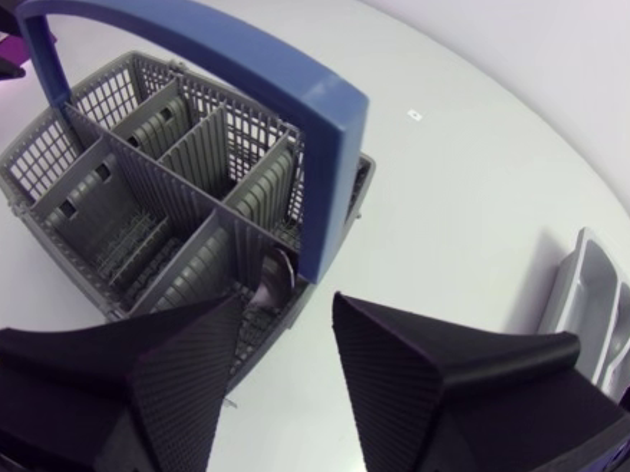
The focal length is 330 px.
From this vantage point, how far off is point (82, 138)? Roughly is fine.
It's about 8 in away.
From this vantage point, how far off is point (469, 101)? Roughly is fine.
It's about 17 in away.
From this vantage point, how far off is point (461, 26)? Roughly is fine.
It's about 19 in away.
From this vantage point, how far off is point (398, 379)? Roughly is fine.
It's about 3 in away.
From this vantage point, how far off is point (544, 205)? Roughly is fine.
It's about 15 in away.
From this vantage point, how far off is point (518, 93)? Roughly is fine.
It's about 19 in away.
